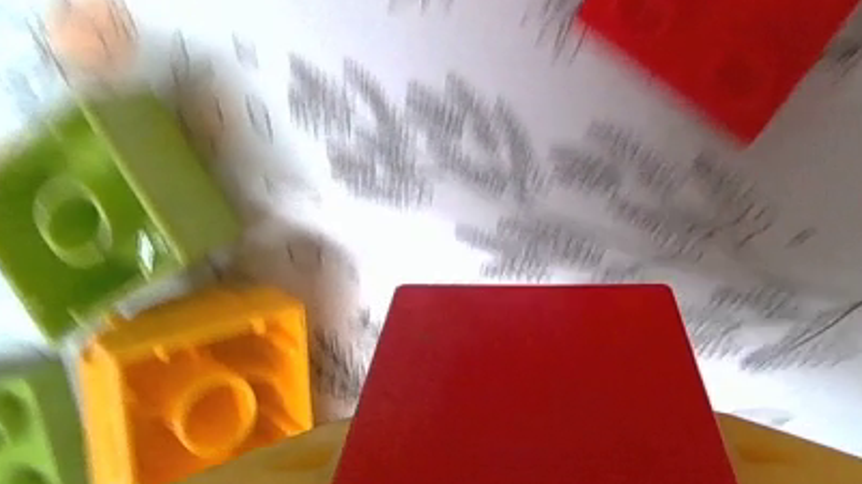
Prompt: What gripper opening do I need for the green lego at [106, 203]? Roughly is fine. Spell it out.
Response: Four centimetres.

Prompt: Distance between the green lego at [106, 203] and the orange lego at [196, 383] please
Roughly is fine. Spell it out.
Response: Three centimetres.

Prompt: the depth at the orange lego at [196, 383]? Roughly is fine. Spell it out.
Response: Thirteen centimetres.

